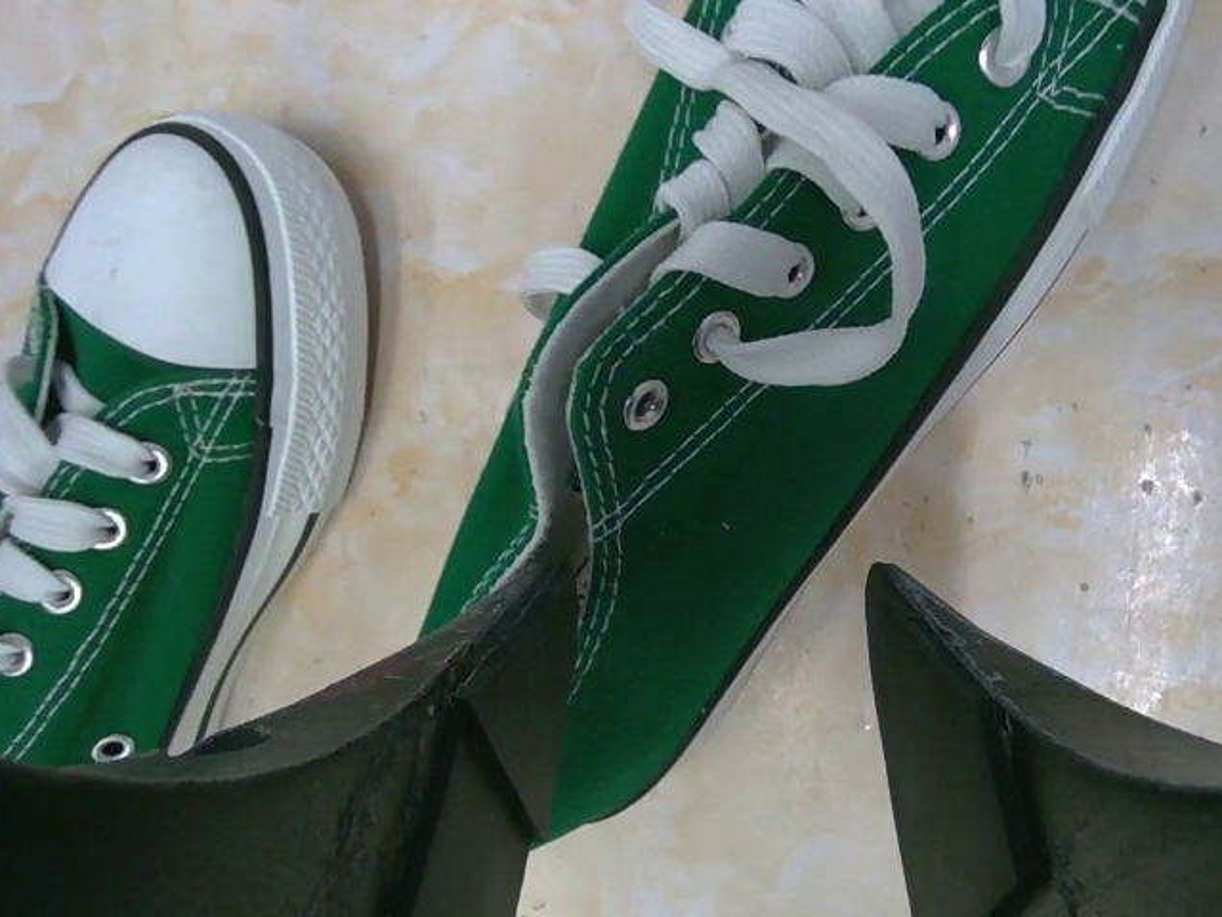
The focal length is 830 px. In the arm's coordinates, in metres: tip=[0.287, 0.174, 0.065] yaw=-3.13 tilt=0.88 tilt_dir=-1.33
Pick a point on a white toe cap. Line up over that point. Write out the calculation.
White toe cap: at (147, 268)
Where the gripper would land: (727, 570)
Offset right in the picture ≈ -0.136 m
Offset up in the picture ≈ 0.065 m
Picture right, in the arm's axes = (cos(yaw), sin(yaw)) = (cos(-3.13), sin(-3.13)) = (-1.000, -0.012)
Picture up, in the arm's axes = (-sin(yaw), cos(yaw)) = (0.012, -1.000)
Move = offset right × picture right + offset up × picture up = -0.136 × (-1.000, -0.012) + 0.065 × (0.012, -1.000) = (0.137, -0.063) m
Target = tip + move = (0.287, 0.174) + (0.137, -0.063) = (0.424, 0.111) m
Length of the move = √(0.137² + (-0.063)²) = 0.151 m
Already lined up (within 0.02 m)? 0.151 ≥ 0.02, so no
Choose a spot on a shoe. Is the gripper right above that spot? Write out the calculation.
Shoe: at (180, 390)
Where the gripper would land: (727, 570)
Offset right in the picture ≈ -0.130 m
Offset up in the picture ≈ 0.037 m
Picture right, in the arm's axes = (cos(yaw), sin(yaw)) = (cos(-3.13), sin(-3.13)) = (-1.000, -0.012)
Picture up, in the arm's axes = (-sin(yaw), cos(yaw)) = (0.012, -1.000)
Move = offset right × picture right + offset up × picture up = -0.130 × (-1.000, -0.012) + 0.037 × (0.012, -1.000) = (0.130, -0.035) m
Target = tip + move = (0.287, 0.174) + (0.130, -0.035) = (0.417, 0.139) m
Length of the move = √(0.130² + (-0.035)²) = 0.135 m
Lined up (within 0.02 m)? 0.135 ≥ 0.02, so no
